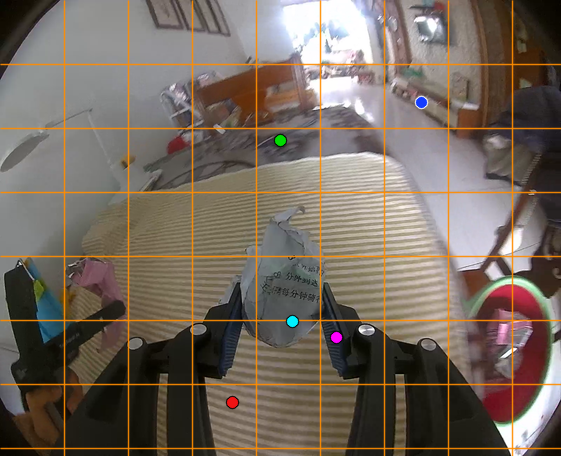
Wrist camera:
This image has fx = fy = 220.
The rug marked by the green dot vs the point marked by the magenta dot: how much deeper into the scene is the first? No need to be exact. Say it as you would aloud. Four hundred eighteen millimetres
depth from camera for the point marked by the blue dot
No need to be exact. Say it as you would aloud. Two thousand thirty-seven millimetres
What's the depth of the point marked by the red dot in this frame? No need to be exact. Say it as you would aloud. One hundred fifty-eight millimetres
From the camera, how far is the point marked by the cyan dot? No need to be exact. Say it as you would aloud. Ninety-eight millimetres
